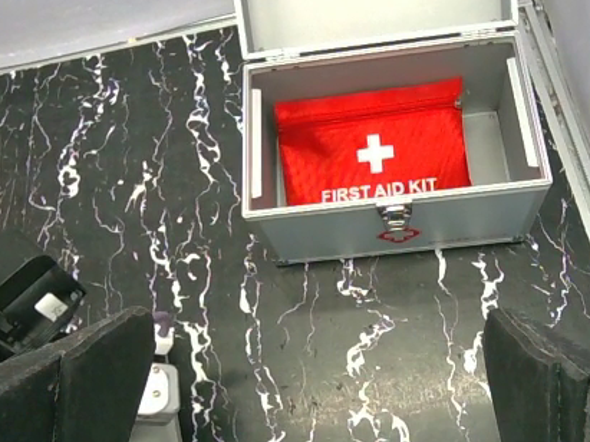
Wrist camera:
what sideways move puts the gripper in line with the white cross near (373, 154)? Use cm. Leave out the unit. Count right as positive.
+3.9
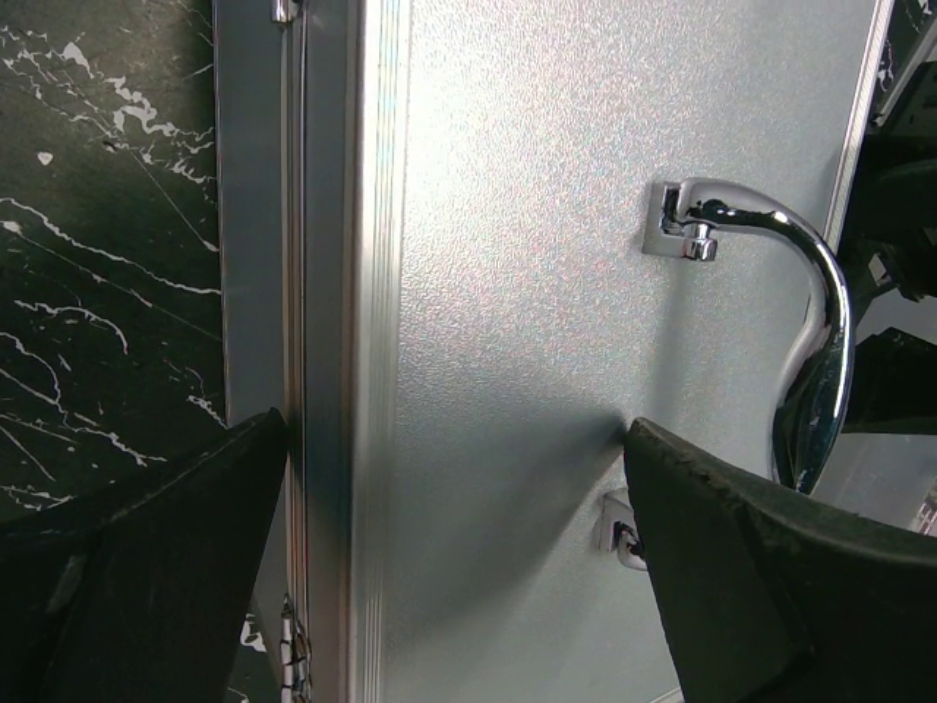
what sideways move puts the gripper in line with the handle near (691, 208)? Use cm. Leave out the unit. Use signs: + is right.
+5.6
